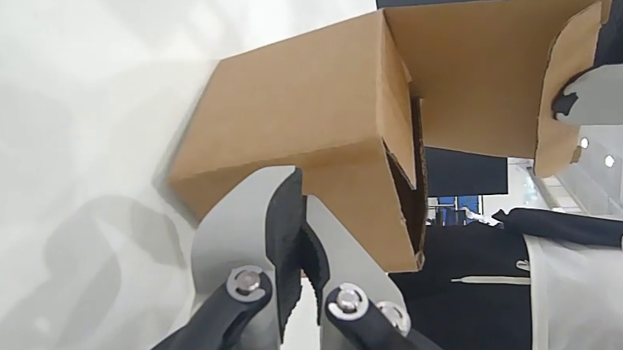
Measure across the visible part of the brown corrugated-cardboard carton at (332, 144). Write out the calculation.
Actual span ≈ 17.1 cm
Opposite edges: (175, 157), (567, 125)
Span in the image = √((567 - 175)² + (157 - 125)²) = 393 px
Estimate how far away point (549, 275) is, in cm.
61.6
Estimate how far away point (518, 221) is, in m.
0.714
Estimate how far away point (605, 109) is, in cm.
13.9
